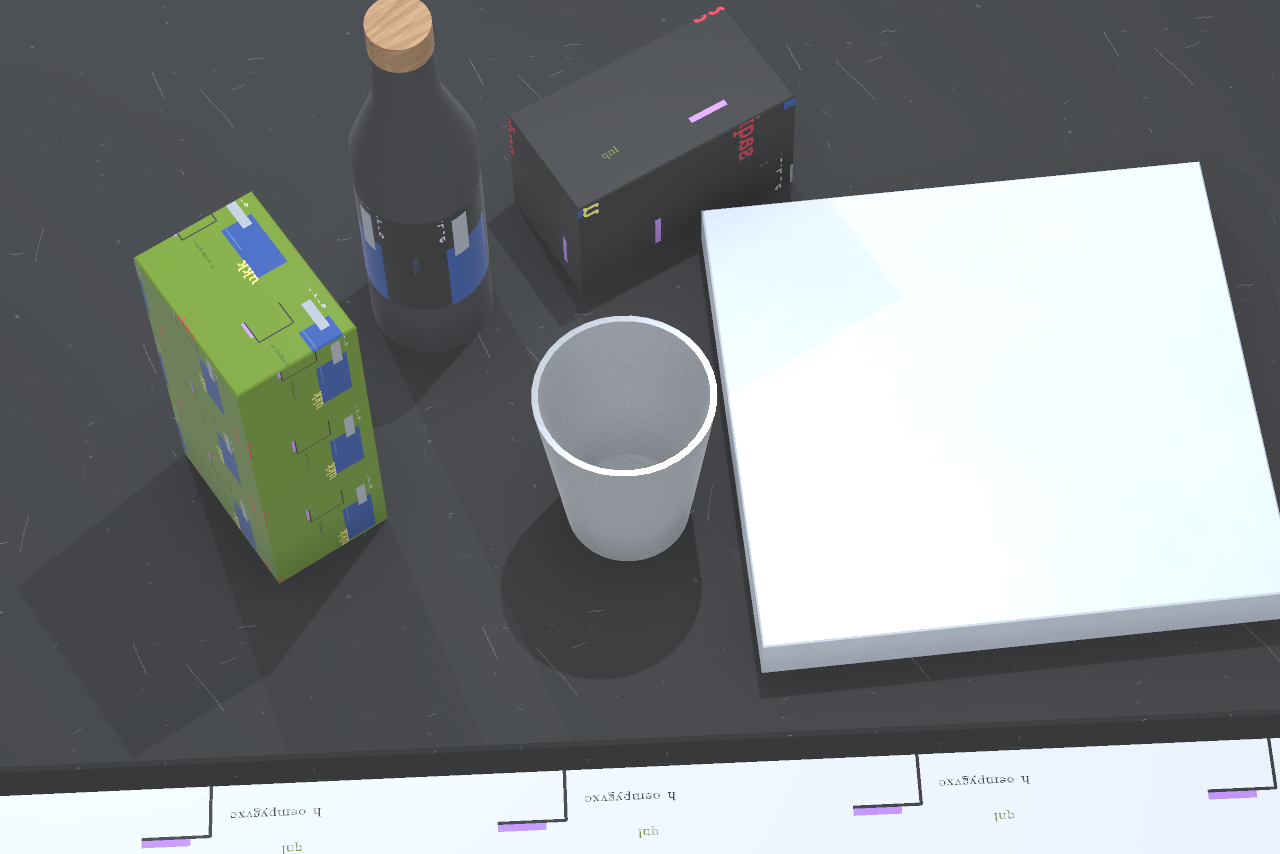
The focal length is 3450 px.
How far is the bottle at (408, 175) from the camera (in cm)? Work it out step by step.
True size ≈ 5.9 cm
Opposite edges: (353, 181), (480, 168)
Apparent size = √((480 - 353)² + (181 - 168)²) = 128 px
Distance = focal length · true size / apparent size = 3450 · 5.9 / 128 = 159.0 cm
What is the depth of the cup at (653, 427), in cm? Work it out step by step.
True size ≈ 8.0 cm
Opposite edges: (549, 462), (715, 408)
Apparent size = √((715 - 549)² + (462 - 408)²) = 175 px
Distance = focal length · true size / apparent size = 3450 · 8.0 / 175 = 157.7 cm
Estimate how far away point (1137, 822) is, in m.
2.460
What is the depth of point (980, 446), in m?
1.634
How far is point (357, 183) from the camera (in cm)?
159.4
